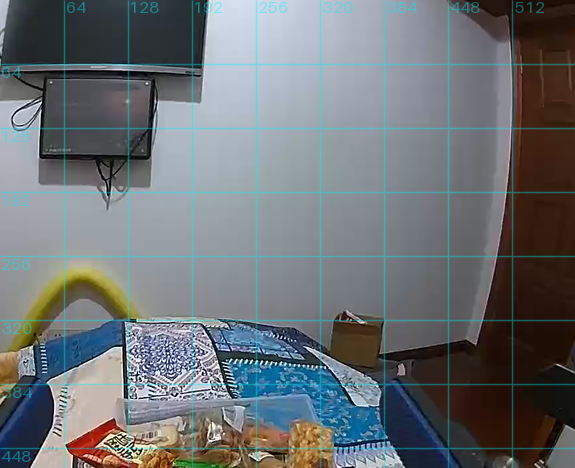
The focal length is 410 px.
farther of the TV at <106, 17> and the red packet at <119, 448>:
TV
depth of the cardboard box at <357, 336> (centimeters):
153
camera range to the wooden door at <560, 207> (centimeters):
173
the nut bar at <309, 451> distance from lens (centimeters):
39
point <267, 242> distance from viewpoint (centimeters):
163
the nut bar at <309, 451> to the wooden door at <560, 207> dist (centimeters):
196
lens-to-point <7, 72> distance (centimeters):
106
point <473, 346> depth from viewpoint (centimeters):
225
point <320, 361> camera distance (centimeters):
81
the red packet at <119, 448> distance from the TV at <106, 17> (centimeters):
134
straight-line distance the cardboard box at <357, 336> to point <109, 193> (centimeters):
108
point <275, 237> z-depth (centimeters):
164
